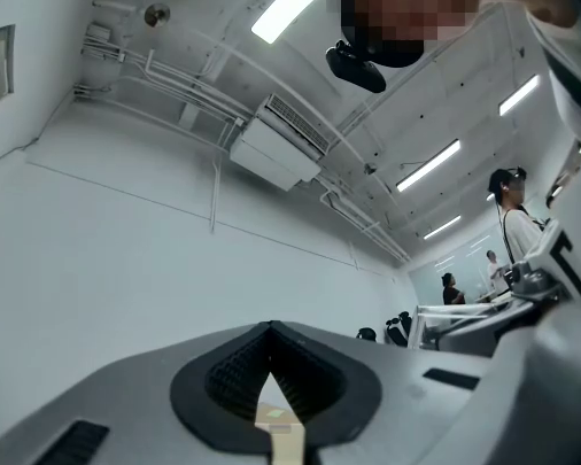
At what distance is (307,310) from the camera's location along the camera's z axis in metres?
1.648

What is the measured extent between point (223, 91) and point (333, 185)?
6.024ft

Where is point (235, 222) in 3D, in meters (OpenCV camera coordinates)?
(-0.517, -0.101, 1.592)

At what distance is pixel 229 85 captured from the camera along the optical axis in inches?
60.63

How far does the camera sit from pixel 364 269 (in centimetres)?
333.8

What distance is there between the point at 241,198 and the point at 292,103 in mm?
1352

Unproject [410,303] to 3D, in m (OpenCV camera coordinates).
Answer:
(3.911, 2.223, 4.895)

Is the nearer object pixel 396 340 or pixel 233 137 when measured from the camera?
pixel 233 137

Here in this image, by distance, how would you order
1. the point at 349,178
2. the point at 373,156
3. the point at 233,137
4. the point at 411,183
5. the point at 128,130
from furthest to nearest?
1. the point at 349,178
2. the point at 373,156
3. the point at 411,183
4. the point at 233,137
5. the point at 128,130

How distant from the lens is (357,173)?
11.061 feet

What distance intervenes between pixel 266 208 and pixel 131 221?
4.716ft

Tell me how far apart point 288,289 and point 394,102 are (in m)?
3.004

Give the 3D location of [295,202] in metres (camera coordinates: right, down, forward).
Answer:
(0.085, -0.467, 2.704)

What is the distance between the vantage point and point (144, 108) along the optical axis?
126.8 centimetres

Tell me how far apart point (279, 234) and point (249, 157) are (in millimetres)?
917

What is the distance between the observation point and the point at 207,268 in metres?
1.137

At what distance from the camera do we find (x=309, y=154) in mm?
1944

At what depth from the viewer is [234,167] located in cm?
204.2

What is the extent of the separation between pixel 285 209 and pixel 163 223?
61.94 inches

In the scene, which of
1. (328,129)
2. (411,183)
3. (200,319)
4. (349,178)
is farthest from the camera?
(349,178)

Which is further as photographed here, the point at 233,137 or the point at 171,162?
the point at 233,137

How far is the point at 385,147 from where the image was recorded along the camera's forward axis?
2826 millimetres

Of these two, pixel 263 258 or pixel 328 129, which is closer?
pixel 263 258
